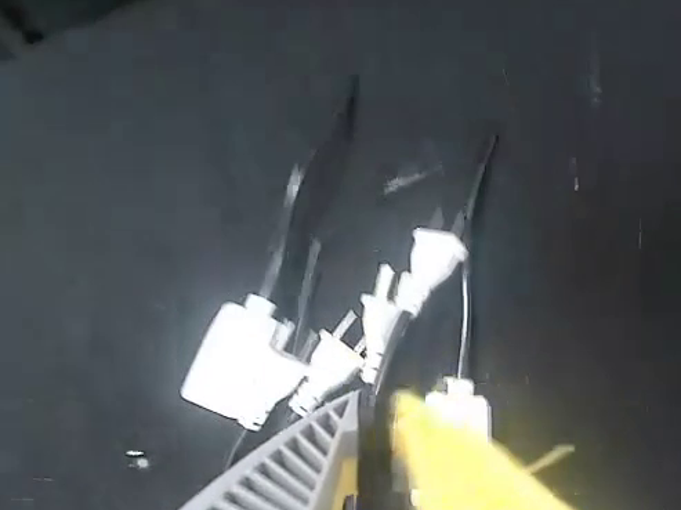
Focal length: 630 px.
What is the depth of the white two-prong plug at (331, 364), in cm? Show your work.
Real size ≈ 2.2 cm
Edge pixels: (311, 356), (354, 375)
Size in the image = √((354 - 311)² + (375 - 356)²) = 47 px
Distance from the camera = focal length · real size / size in the image = 630 · 2.2 / 47 = 29.5 cm
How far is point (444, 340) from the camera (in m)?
0.293
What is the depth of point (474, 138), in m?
0.314
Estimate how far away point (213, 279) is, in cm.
32.9
